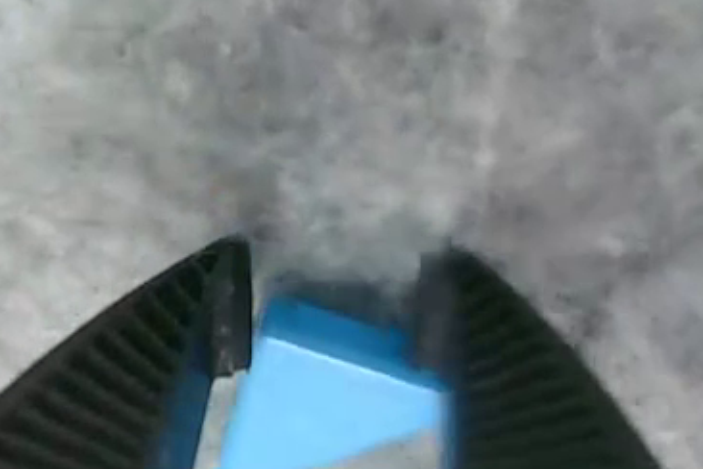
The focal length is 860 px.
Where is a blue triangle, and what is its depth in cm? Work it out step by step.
Position in the image: (317, 406)
Opposite edges: (239, 393), (397, 441)
Size in pixels = √((397 − 239)² + (441 − 393)²) = 165 px
Physical size ≈ 2.3 cm
Depth = focal length × physical size / size in pixels = 860 × 2.3 / 165 = 12.0 cm
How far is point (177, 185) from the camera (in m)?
0.115
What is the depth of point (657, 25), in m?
0.103
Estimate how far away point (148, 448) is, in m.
0.089
